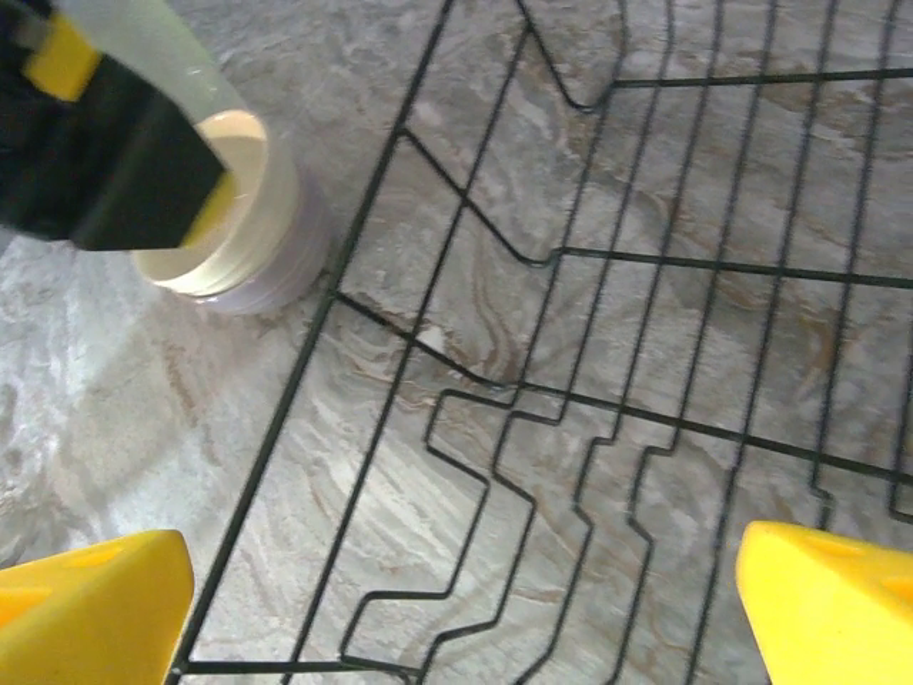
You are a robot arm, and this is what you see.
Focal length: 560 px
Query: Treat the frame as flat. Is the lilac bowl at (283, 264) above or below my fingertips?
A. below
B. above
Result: B
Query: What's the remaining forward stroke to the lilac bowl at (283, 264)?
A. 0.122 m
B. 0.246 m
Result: B
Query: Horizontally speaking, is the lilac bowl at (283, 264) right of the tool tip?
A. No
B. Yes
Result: A
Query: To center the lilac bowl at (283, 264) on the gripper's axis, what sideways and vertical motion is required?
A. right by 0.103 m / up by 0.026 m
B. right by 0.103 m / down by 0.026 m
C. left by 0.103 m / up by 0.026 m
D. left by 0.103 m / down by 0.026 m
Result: D
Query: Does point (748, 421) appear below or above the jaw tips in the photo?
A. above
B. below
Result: A
